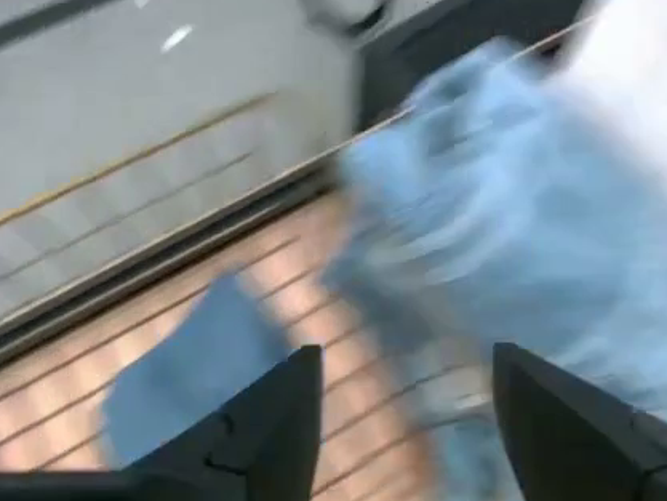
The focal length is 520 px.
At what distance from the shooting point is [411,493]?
31.8 centimetres

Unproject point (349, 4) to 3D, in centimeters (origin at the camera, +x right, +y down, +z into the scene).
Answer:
(5.0, -74.1, 158.4)

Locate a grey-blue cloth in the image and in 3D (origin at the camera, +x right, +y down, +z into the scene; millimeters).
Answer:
(184, 378), at (-84, 72, 293)

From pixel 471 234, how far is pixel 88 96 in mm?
1497

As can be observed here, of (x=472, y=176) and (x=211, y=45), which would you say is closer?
(x=472, y=176)

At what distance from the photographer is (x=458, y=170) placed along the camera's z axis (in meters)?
0.225

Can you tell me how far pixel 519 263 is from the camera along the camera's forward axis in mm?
220

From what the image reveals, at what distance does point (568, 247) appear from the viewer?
22.5 cm

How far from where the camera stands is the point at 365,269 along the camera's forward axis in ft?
0.960

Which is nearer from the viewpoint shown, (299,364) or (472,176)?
(299,364)

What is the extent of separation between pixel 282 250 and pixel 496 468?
0.196 metres

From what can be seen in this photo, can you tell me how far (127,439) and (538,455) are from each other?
0.843ft

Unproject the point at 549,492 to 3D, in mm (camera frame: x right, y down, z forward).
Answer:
(34, 38, 78)

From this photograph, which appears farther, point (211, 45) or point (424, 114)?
point (211, 45)

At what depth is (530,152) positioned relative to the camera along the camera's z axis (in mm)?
234

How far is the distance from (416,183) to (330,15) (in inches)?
57.82

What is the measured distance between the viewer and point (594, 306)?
22.6 cm

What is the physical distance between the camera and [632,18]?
251mm
